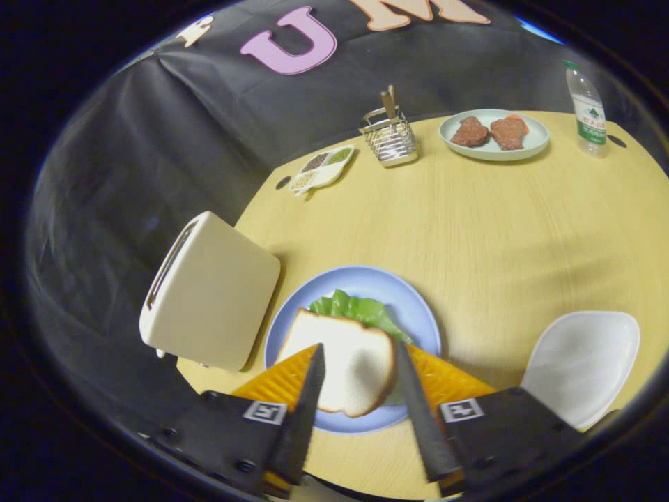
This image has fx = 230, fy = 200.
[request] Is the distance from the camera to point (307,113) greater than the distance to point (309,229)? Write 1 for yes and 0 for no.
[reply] 1
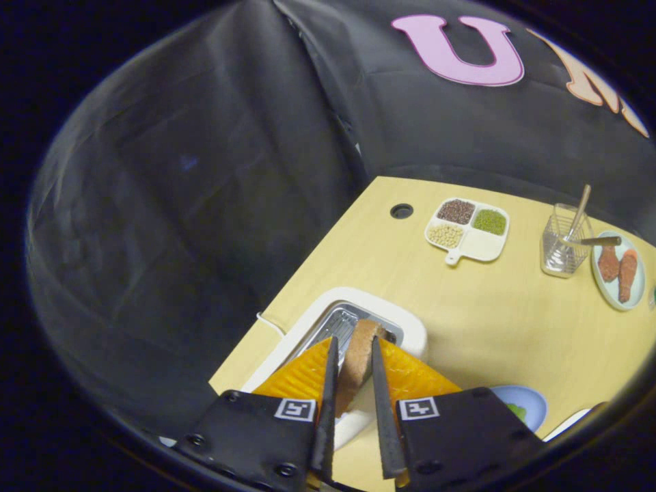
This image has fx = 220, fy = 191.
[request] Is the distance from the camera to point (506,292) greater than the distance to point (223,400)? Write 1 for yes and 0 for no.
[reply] 1
